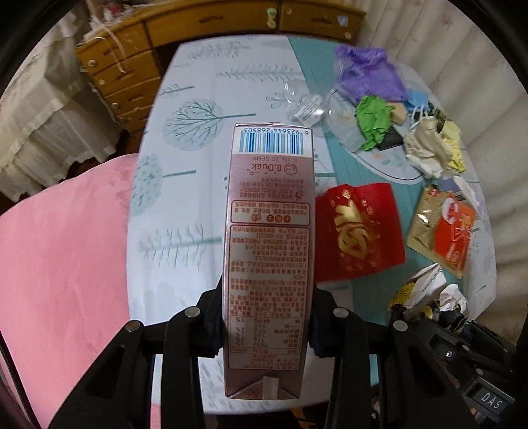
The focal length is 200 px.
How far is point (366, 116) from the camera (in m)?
0.210
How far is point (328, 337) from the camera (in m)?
0.064
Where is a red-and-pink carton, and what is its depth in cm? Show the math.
Location: (270, 221)
Opposite edges: (224, 259), (314, 264)
Apparent size = sqrt((314 - 224)**2 + (264 - 259)**2) = 90 px
True size ~ 3.4 cm
Depth = focal length * true size / apparent size = 200 * 3.4 / 90 = 7.6 cm
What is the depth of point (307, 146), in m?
0.079
